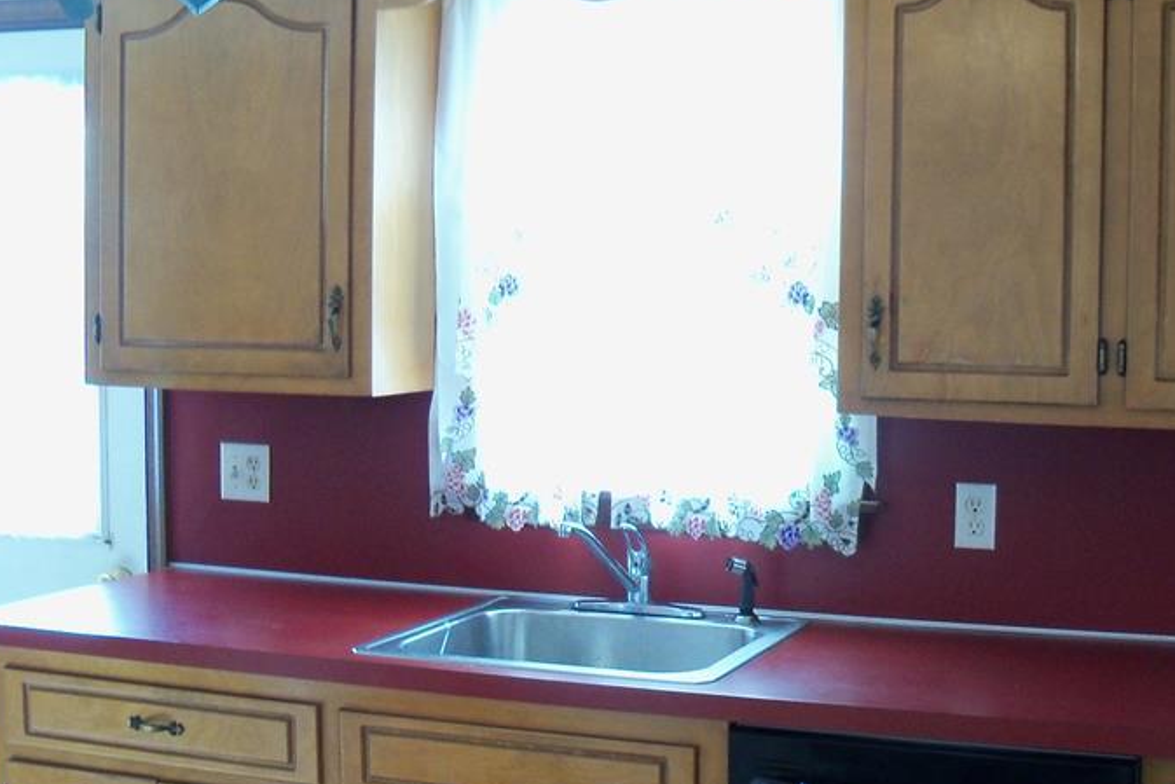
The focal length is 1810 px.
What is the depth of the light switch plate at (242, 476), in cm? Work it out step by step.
Opposite edges: (245, 442), (245, 503)
Physical size: about 11.9 cm
Size in pixels = 503 - 442 = 61 px
Distance from the camera = focal length * physical size / size in pixels = 1810 * 11.9 / 61 = 353.1 cm
